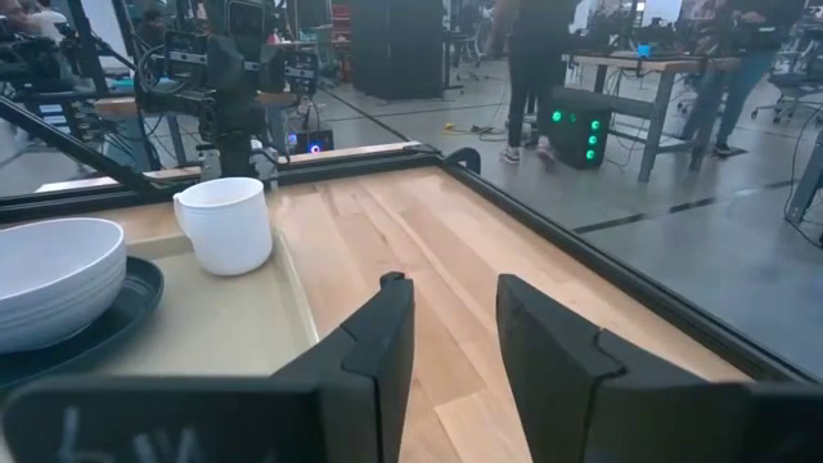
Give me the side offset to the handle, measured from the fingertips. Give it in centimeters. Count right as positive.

-26.0

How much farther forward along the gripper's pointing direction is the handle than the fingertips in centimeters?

33.0

